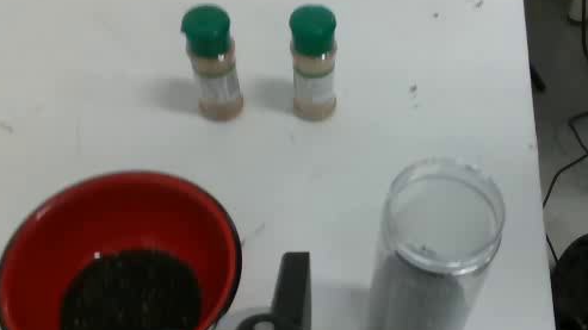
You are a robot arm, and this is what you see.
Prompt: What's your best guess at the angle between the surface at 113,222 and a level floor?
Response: roughly 62 degrees

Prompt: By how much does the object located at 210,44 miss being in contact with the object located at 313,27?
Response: roughly 4.3 cm

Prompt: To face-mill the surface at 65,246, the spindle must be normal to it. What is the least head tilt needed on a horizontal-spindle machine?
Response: roughly 23 degrees

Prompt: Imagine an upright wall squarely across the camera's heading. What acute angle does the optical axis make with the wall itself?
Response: roughly 35 degrees

